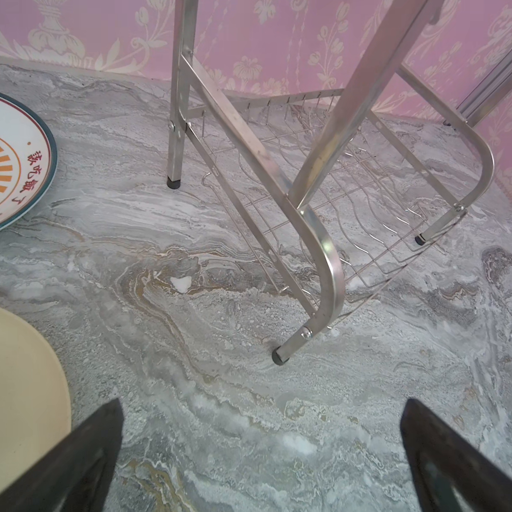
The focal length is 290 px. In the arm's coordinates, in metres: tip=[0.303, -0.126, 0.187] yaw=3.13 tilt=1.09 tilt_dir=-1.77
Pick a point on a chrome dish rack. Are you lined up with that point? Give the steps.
Chrome dish rack: pixel (337, 226)
Where the gripper would land if lowered vertically: (190, 440)
Gap right in the image ≈ 0.178 m
Gap up in the image ≈ 0.250 m
Image right, in the arm's axes = (cos(yaw), sin(yaw)) = (cos(3.13), sin(3.13)) = (-1.000, 0.012)
Image up, in the arm's axes = (-sin(yaw), cos(yaw)) = (-0.012, -1.000)
Move = gap right × image right + gap up × image up = 0.178 × (-1.000, 0.012) + 0.250 × (-0.012, -1.000) = (-0.181, -0.248) m
Goal = tip + move = (0.303, -0.126) + (-0.181, -0.248) = (0.122, -0.374) m
Distance to move = √((-0.181)² + (-0.248)²) = 0.307 m
Lined up (within 0.02 m)? 0.307 ≥ 0.02, so no
